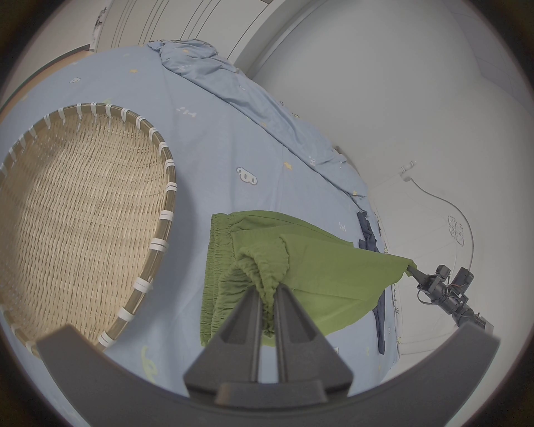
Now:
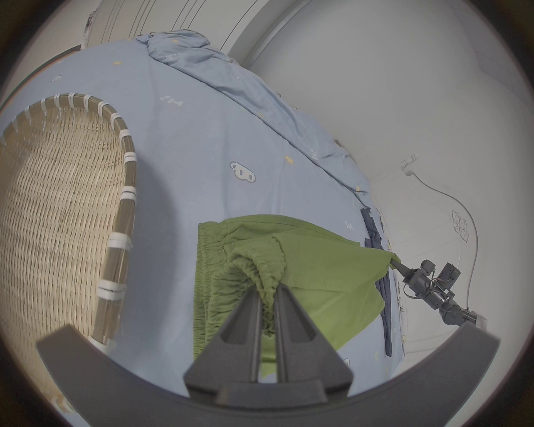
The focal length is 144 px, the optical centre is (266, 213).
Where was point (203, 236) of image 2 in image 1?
[215, 223]
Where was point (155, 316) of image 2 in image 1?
[175, 283]
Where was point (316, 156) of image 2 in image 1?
[314, 162]
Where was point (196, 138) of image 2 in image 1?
[208, 146]
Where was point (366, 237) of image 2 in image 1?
[361, 238]
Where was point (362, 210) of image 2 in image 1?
[358, 213]
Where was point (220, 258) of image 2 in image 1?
[228, 241]
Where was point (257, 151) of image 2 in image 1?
[259, 158]
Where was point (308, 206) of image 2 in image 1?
[303, 207]
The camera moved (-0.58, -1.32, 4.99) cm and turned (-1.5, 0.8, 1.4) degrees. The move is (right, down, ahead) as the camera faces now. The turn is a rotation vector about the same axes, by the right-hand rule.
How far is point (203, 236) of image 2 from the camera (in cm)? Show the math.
Match in image 1: (215, 223)
Lens distortion: small
Corrected for the turn = (215, 223) rotated by (1.5, -0.8, -1.4) degrees = (213, 221)
Parallax in y = 221 - 236 = -15 px
Pixels from centre = 221 - 213 = 8 px
Depth = (focal length · move down - pixels from centre · move ahead) / parallax = (144 · (-1.32) - 8 · 4.99) / (-15) = (-190.08 - 39.92) / (-15) = -230 / (-15) = 15.3 cm
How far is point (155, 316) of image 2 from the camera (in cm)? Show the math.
Match in image 1: (175, 283)
Lens distortion: too large to triangulate
Depth by eye ≈ 9.4 cm
